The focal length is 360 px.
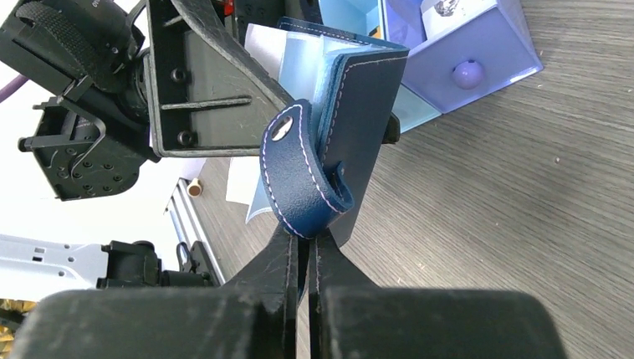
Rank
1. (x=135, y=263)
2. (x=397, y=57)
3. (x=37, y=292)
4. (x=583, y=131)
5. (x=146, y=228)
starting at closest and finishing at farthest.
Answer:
(x=397, y=57) < (x=583, y=131) < (x=37, y=292) < (x=135, y=263) < (x=146, y=228)

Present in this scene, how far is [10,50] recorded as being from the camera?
0.670ft

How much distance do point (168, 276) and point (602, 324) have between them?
1.478 ft

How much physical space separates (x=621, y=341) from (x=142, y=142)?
309 mm

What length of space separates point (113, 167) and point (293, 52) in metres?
0.185

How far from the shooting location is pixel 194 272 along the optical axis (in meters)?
0.545

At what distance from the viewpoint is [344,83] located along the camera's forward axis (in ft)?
0.393

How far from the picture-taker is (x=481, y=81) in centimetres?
24.3

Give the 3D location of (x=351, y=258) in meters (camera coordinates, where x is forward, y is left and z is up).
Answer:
(0.327, -0.031, -0.072)

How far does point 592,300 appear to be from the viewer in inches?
7.42

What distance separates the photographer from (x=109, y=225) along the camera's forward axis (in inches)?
28.02

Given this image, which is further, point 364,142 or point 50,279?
point 50,279

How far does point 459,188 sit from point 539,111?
7.1 cm

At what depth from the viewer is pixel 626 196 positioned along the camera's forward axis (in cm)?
19.0

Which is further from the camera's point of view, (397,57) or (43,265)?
(43,265)

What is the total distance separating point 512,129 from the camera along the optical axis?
0.811ft

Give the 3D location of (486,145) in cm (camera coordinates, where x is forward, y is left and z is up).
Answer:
(25.8, -12.1, 2.4)

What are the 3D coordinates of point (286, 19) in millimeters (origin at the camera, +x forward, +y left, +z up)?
(216, 18, 95)

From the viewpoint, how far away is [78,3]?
20.1 centimetres

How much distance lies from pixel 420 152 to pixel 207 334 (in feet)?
0.945

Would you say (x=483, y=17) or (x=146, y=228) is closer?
(x=483, y=17)

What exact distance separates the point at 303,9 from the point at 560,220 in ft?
0.650

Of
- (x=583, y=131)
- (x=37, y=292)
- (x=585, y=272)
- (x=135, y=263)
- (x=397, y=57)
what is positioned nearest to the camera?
(x=397, y=57)
